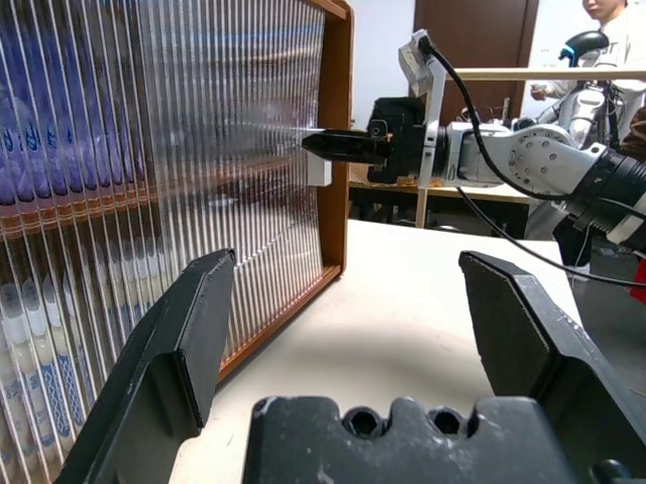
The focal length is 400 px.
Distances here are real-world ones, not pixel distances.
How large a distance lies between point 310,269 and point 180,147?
23.0cm

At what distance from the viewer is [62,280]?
0.191 metres

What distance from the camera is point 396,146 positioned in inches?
13.97

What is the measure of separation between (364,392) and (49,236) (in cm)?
23.9

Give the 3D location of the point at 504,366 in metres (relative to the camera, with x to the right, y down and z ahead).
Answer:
(0.038, 0.026, 0.083)

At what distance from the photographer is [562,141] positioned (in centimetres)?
31.8

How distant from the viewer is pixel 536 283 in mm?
83

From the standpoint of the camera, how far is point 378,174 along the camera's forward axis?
36.7 centimetres

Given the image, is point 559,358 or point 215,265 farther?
point 215,265

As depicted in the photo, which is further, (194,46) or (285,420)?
(194,46)

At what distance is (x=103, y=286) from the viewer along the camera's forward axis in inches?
8.30

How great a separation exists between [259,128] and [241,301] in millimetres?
141

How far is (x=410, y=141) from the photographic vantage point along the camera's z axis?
13.86 inches

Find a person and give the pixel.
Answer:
(606, 15)

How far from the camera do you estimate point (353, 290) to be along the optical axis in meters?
0.475

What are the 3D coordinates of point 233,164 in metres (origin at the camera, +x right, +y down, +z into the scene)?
(-0.066, -0.057, 0.288)

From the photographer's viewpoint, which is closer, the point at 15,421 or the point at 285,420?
the point at 285,420

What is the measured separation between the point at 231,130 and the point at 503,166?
23.0 cm
